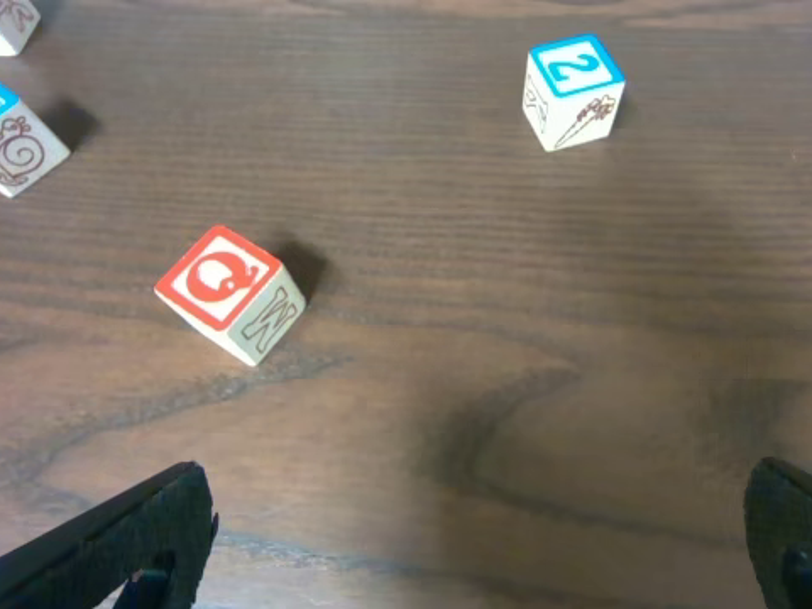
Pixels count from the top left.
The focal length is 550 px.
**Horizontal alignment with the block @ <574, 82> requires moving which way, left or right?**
I'd say right.

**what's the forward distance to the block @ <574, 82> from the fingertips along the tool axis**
15.2 cm ahead.

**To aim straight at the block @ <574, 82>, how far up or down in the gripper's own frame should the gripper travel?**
Just 6.1 cm up.

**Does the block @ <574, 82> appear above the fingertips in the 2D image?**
Yes.

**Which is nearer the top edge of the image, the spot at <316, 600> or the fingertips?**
The fingertips are nearer the top of the image than the spot at <316, 600>.

